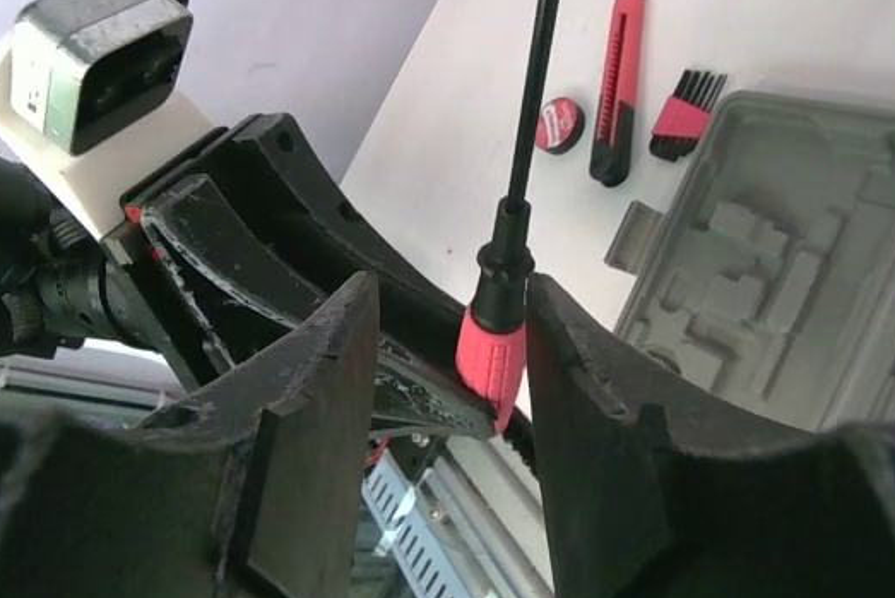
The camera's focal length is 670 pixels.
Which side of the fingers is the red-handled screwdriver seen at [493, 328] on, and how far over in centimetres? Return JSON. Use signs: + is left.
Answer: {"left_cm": -1.2}
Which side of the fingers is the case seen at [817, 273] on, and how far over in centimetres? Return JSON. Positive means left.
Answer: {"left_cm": -17.7}
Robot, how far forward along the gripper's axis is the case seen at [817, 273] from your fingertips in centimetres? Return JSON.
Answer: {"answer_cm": 9.6}
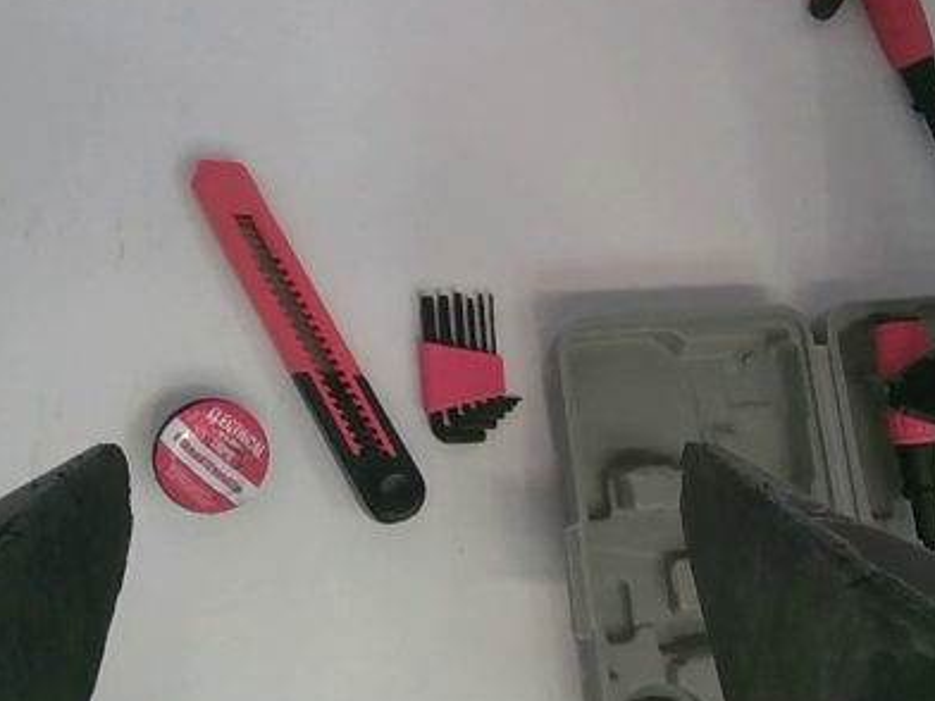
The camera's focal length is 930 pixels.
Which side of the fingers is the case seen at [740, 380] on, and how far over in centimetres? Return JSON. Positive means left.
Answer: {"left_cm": -14.7}
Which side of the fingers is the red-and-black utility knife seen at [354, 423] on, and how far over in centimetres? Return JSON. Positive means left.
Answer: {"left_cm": 2.1}
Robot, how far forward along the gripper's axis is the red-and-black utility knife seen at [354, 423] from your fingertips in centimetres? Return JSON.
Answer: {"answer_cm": 12.6}
